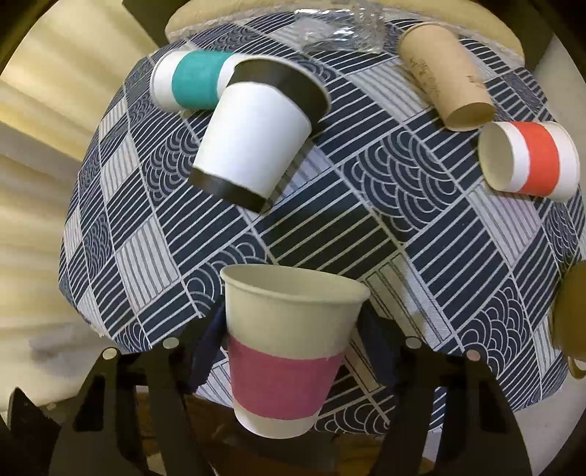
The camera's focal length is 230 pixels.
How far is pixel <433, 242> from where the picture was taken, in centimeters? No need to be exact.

It's roughly 14 centimeters from the lens.

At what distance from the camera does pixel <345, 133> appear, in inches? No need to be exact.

Roughly 6 inches from the viewpoint.

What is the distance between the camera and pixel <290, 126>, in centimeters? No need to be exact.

12 centimeters from the camera.

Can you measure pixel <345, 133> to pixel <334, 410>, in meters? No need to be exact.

That's roughly 0.21 meters.

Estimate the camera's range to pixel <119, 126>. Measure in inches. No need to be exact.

Somewhere near 9 inches.

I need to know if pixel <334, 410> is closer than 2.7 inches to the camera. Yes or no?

No

